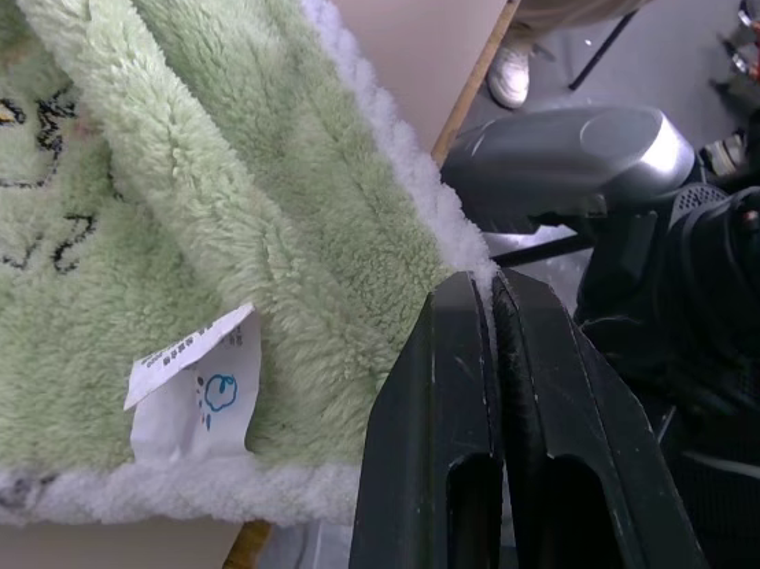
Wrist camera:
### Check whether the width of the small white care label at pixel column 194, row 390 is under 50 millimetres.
Yes.

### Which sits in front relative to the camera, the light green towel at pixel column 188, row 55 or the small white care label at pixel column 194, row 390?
The small white care label.

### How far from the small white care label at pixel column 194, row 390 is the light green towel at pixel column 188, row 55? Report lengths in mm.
Roughly 73 millimetres.

